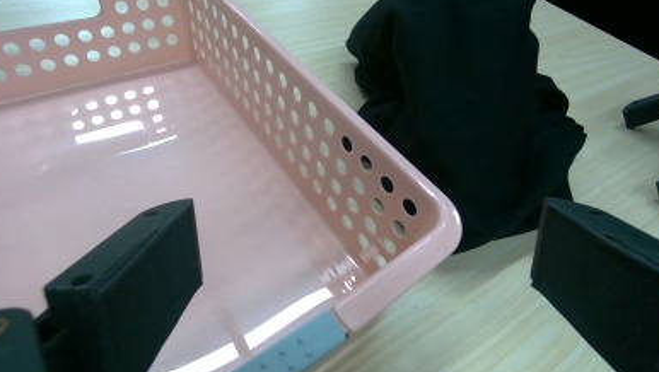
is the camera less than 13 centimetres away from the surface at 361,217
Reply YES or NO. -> NO
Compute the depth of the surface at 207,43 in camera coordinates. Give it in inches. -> 11.3 inches
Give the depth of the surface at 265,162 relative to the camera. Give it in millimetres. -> 259 millimetres
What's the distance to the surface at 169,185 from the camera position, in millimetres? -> 239 millimetres
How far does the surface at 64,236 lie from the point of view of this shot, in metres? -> 0.209 metres
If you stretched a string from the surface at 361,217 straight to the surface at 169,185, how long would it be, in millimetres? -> 128 millimetres
